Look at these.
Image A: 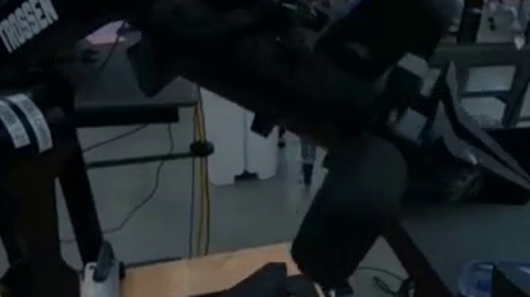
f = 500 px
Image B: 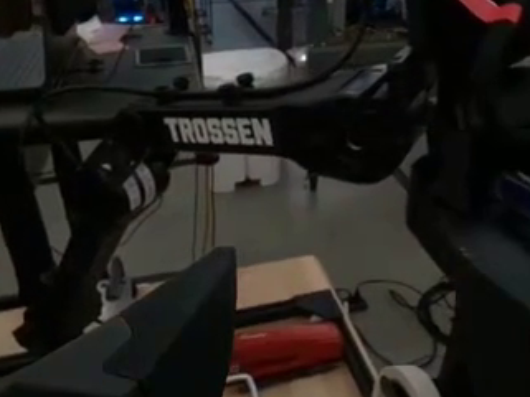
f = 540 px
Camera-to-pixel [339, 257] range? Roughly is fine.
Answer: Maybe 2.1 m.
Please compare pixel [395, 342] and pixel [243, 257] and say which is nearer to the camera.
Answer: Pixel [395, 342] is closer to the camera.
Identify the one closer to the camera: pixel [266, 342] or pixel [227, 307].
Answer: Pixel [227, 307], I think.
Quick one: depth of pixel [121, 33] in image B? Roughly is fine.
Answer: Estimated at 1.3 m.
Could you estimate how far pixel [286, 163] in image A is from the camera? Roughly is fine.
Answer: I'd say 2.7 m.
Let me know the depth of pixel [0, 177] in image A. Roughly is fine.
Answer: The depth is 0.5 m.
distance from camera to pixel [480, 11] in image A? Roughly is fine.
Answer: That's 2.4 m.
